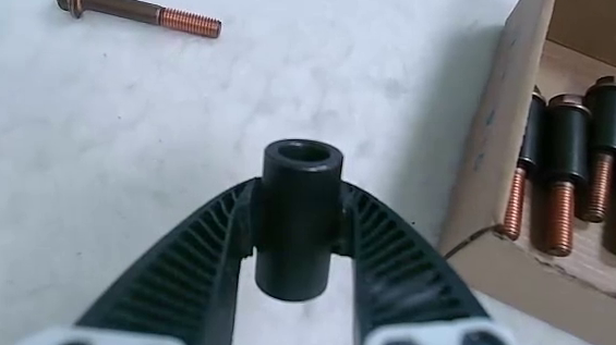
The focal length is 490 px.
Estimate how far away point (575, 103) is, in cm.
21.7
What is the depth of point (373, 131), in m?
0.22
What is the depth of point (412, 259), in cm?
9.8
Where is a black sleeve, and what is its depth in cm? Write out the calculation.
Pixel: (301, 216)
Opposite edges: (294, 300), (304, 139)
Apparent span = sqrt((304 - 294)**2 + (300 - 139)**2) = 161 px
Actual span ~ 4.3 cm
Depth = focal length * actual span / apparent span = 490 * 4.3 / 161 = 13.1 cm
